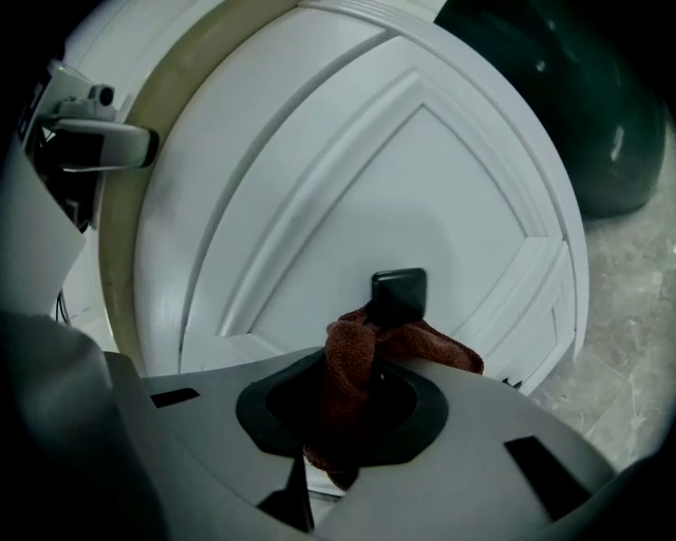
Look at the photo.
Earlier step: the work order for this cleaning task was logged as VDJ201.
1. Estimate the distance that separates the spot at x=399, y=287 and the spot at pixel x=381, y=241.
2.7 centimeters.
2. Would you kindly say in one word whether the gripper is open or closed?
Closed
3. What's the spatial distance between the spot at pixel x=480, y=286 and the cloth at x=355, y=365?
9.9 centimeters.
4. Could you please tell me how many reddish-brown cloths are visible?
Just one
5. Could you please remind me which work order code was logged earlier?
VDJ201
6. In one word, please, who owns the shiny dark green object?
Unknown
